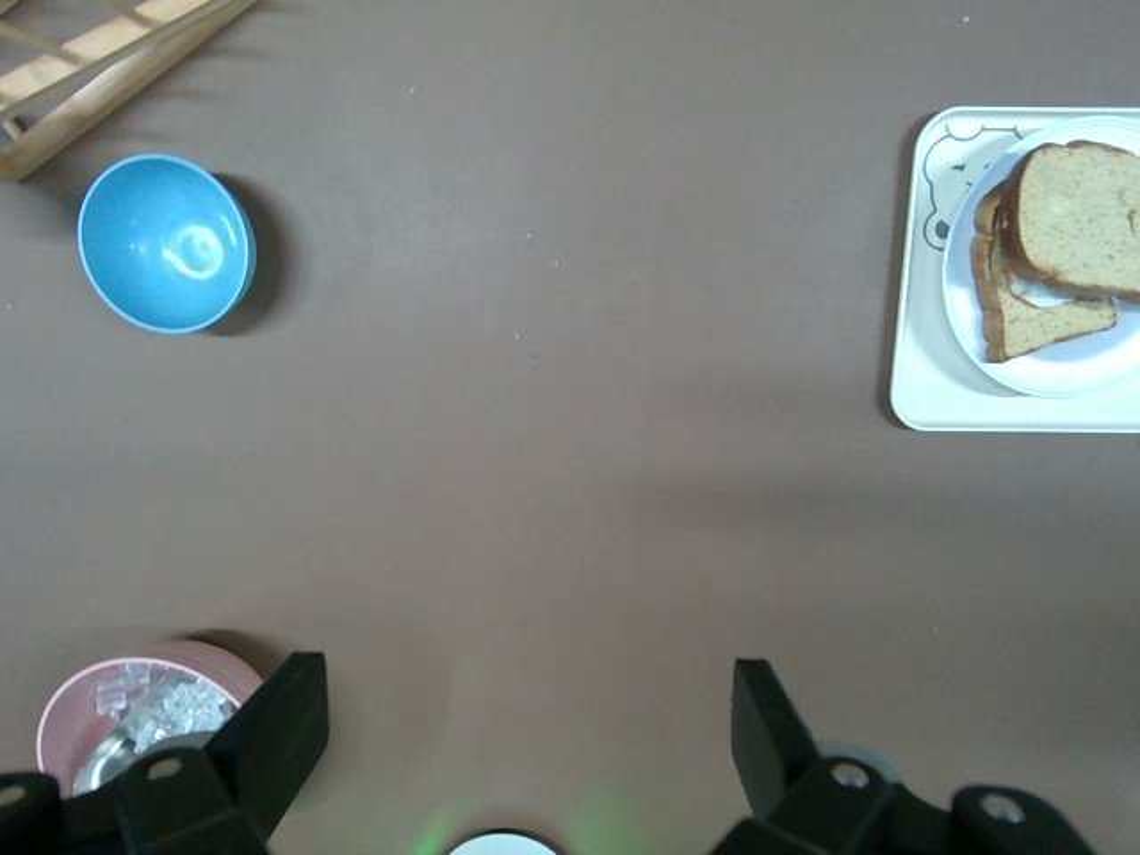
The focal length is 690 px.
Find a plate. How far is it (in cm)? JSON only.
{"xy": [1066, 369], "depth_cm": 60.3}
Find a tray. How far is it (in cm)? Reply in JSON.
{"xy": [939, 392], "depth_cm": 60.8}
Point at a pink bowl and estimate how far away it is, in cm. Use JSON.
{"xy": [73, 729], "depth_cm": 62.4}
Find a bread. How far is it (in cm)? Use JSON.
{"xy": [1071, 203], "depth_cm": 50.4}
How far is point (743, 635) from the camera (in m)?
0.656
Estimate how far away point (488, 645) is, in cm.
66.0
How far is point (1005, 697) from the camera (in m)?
0.666
